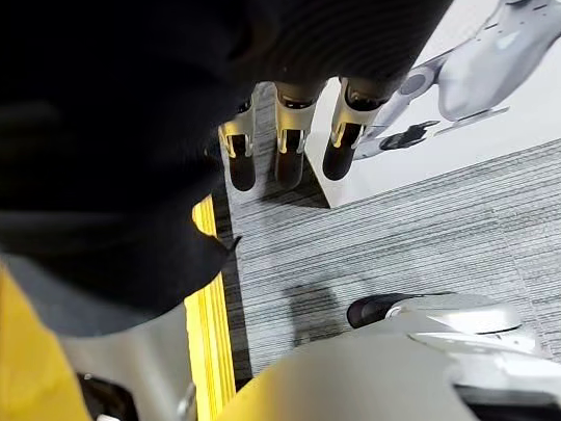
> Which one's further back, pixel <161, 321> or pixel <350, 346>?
Pixel <350, 346>.
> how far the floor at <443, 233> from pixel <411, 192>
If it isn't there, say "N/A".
Around 8.6 cm.
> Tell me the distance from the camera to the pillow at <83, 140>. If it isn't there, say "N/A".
N/A
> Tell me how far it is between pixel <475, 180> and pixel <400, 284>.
Around 21.2 cm.
